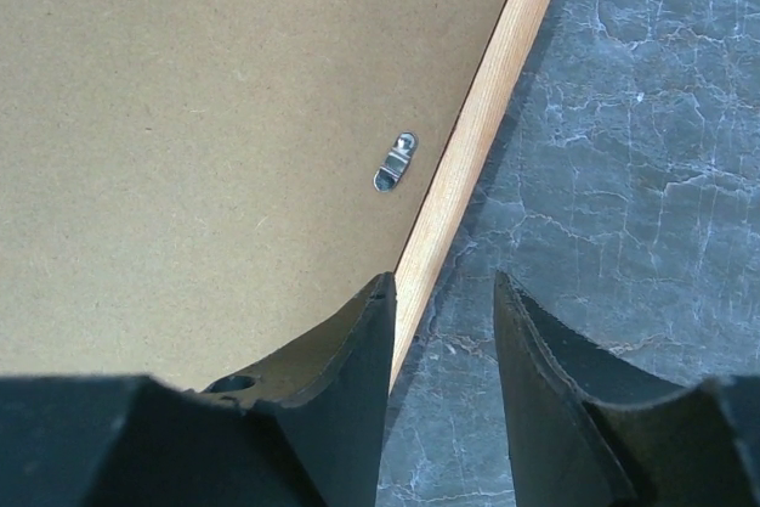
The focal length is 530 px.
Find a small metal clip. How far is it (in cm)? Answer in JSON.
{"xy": [398, 159], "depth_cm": 19.2}
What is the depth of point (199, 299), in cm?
18.7
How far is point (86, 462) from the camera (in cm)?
3.0
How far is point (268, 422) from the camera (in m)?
0.045
